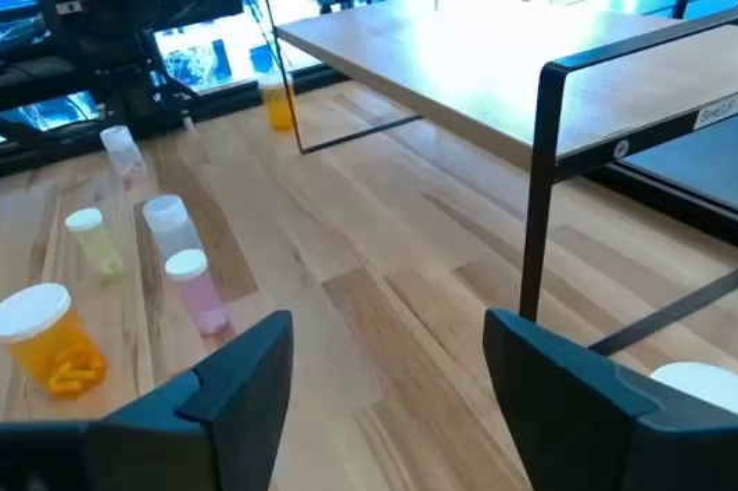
**Question:** Which half of the picture would contain the white bottle cap at (28, 312), right or left, after a flip that keeps the left and right edges where they are?
**Answer:** left

**Question:** After the pink bottle at (187, 272) and the white bottle cap at (28, 312) trade places, the pink bottle at (187, 272) ends up on which side of where it started in the image, left or right?
**Answer:** left

**Question:** If each half of the frame held a separate inventory, which half's inventory, left or right, would be missing the pink bottle at (187, 272)?
**Answer:** right

